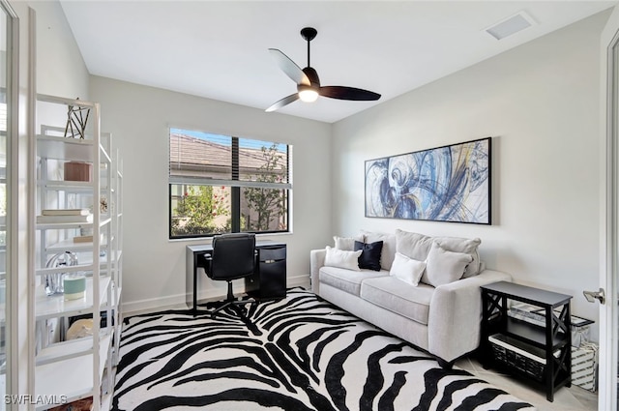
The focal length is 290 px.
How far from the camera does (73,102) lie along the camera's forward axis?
1.36 metres

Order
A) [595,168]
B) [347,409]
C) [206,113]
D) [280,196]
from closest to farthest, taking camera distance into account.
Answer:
[347,409]
[595,168]
[206,113]
[280,196]

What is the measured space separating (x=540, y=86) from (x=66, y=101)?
130 inches

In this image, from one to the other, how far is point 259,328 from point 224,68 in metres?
2.71

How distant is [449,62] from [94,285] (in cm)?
337

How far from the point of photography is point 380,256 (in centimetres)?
355

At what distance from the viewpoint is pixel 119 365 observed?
2266mm

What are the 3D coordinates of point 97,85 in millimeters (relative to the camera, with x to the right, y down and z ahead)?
(-2356, -1331, 3221)

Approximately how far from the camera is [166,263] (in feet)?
11.9

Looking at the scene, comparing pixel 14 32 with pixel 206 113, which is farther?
pixel 206 113

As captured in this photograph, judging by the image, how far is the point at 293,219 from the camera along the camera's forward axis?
4613mm

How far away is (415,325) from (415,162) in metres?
1.89

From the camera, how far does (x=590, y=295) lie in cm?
130

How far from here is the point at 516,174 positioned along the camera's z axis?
8.57 ft

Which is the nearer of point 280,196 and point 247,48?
point 247,48

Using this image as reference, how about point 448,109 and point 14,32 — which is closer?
point 14,32

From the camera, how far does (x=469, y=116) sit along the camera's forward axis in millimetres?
2982

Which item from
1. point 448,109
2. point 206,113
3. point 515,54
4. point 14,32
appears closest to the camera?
point 14,32

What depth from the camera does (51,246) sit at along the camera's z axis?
172 centimetres

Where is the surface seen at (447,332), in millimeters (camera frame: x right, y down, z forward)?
(1036, 952, 2182)

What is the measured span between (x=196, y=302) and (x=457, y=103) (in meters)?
3.80

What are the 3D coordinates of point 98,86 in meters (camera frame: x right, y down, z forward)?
(-2.35, -1.32, 3.22)

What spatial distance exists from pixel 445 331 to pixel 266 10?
2.72m
